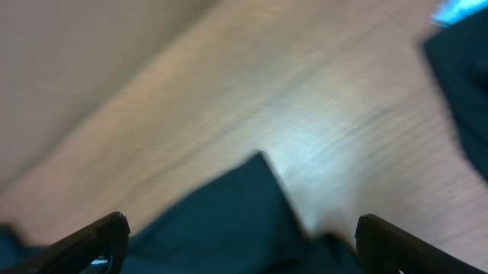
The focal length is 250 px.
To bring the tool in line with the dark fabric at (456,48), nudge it right.
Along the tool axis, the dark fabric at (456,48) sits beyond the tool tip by 18.1 cm.
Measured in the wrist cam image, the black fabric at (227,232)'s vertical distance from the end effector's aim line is 15.9 cm down.
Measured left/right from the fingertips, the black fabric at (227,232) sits 1.8 cm to the left.
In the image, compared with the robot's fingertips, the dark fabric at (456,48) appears higher.
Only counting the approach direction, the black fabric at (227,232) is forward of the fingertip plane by 15.1 cm.
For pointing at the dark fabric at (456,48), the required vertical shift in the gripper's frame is up.
